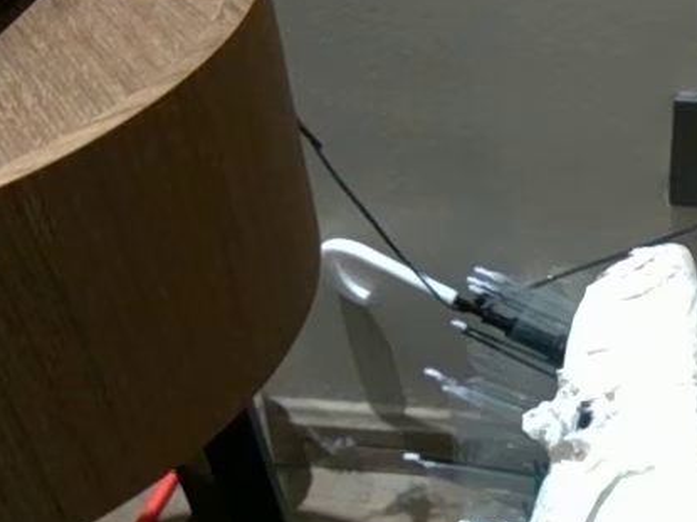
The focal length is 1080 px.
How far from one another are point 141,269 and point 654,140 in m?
0.43

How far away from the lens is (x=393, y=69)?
30.32 inches

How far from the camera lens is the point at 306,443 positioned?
3.487 feet

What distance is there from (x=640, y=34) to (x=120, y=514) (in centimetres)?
63.5

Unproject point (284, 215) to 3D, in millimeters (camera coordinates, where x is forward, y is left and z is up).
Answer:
(516, 26, 20)

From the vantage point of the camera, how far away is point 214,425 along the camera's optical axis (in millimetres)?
490

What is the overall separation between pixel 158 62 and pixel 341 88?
0.35m

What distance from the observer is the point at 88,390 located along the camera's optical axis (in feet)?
1.43

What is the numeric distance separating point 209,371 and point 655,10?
1.261ft

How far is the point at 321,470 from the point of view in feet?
3.42

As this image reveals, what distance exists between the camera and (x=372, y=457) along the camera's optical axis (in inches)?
40.78

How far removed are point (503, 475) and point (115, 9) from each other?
0.50 metres

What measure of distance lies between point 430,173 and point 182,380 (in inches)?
15.53

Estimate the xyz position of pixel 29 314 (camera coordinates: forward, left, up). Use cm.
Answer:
(40.6, 10.6, -2.0)

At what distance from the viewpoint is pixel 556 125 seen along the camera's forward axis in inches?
29.91

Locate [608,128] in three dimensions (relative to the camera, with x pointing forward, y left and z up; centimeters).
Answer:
(74.9, -18.2, 9.3)

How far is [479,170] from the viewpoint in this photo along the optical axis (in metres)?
0.80

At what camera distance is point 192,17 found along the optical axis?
18.89 inches
